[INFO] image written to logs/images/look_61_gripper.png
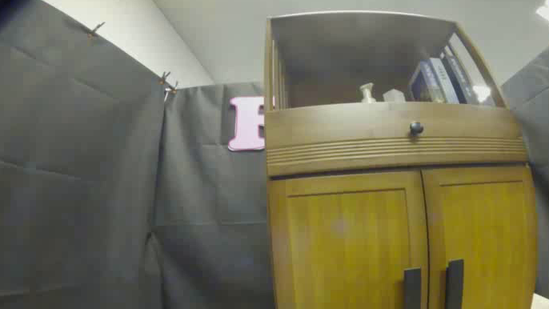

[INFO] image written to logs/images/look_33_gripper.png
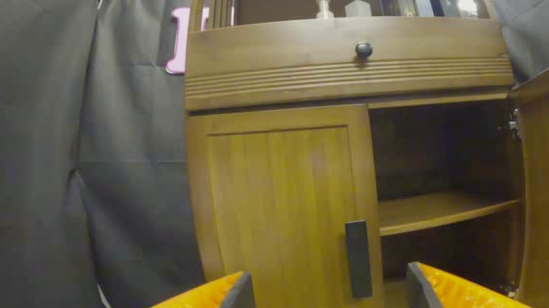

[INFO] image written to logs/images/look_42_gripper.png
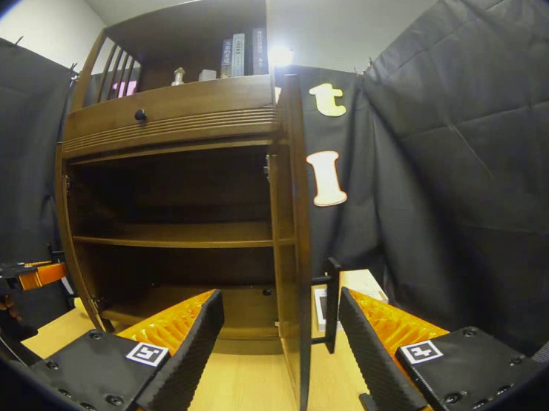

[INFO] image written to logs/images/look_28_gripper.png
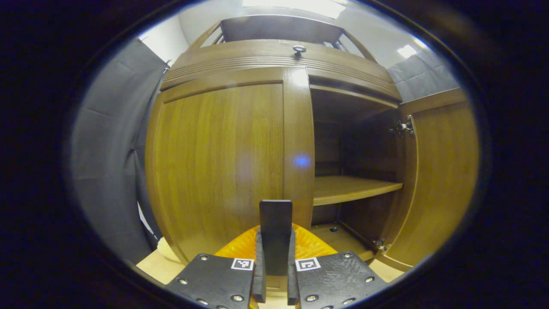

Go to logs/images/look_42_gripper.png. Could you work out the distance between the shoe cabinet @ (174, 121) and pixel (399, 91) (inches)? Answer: 39.5 inches
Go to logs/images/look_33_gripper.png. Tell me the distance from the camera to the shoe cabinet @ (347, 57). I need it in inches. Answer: 13.0 inches
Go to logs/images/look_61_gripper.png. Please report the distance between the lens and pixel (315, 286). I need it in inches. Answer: 13.3 inches
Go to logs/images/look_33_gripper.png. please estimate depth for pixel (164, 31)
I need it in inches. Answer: 34.5 inches
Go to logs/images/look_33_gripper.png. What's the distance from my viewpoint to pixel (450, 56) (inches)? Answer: 11.5 inches
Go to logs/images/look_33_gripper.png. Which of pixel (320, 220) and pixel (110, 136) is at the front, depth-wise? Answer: Pixel (320, 220)
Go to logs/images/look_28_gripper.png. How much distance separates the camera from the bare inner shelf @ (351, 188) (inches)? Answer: 10.2 inches
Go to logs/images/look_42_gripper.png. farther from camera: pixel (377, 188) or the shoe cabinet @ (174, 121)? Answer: Pixel (377, 188)
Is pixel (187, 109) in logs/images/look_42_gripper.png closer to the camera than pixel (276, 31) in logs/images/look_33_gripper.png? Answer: No
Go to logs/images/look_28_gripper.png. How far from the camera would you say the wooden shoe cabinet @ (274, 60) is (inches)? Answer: 7.7 inches
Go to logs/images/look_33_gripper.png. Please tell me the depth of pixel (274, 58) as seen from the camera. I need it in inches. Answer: 13.6 inches
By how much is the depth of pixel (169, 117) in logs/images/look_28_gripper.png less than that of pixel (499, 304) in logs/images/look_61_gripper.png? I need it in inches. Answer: 1.7 inches
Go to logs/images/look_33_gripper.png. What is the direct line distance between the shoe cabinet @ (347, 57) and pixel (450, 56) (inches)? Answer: 4.9 inches
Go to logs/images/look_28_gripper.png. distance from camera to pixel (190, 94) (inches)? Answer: 7.3 inches
